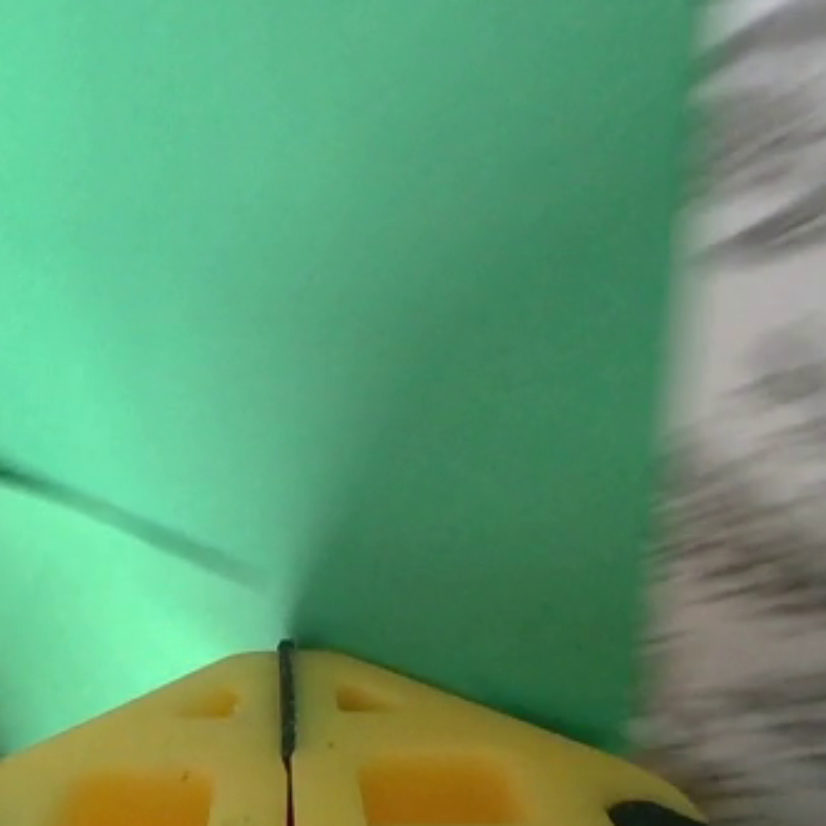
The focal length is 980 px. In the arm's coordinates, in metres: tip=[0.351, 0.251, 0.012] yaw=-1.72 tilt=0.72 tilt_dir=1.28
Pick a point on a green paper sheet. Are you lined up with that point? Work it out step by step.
Green paper sheet: at (260, 48)
Going straight down, the gripper lands at: (300, 685)
Gap right in the picture ≈ -0.001 m
Gap up in the picture ≈ 0.061 m
Picture right, in the arm's axes = (cos(yaw), sin(yaw)) = (cos(-1.72), sin(-1.72)) = (-0.149, -0.989)
Picture up, in the arm's axes = (-sin(yaw), cos(yaw)) = (0.989, -0.149)
Move = gap right * picture right + gap up * picture up = -0.001 * (-0.149, -0.989) + 0.061 * (0.989, -0.149) = (0.060, -0.008) m
Goal = tip + move = (0.351, 0.251) + (0.060, -0.008) = (0.411, 0.243) m
Length of the move = sqrt(0.060^2 + (-0.008)^2) = 0.061 m
Lined up (within 0.02 m)? 0.061 >= 0.02, so no
